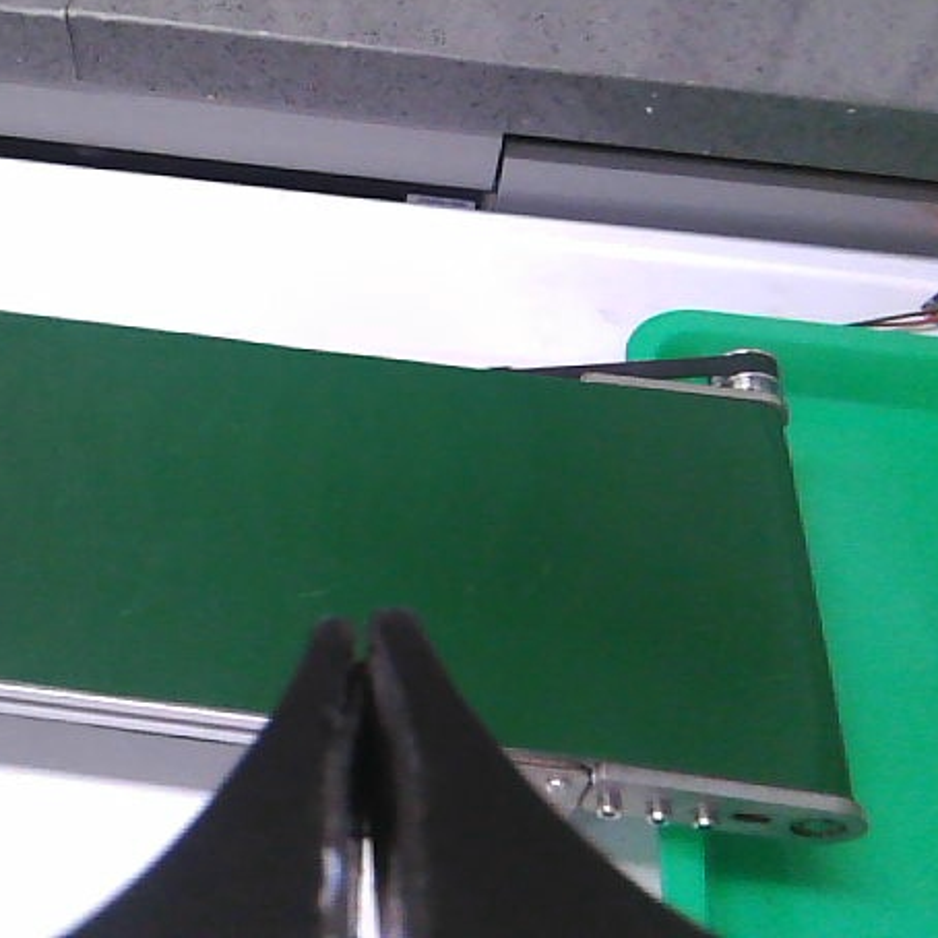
The green tray at (908,422) right of the gripper? Reply YES or NO.
Answer:
YES.
By how much should the gripper move forward to bring its tips level with the green tray at (908,422)? No need to be exact.
Answer:
353 millimeters.
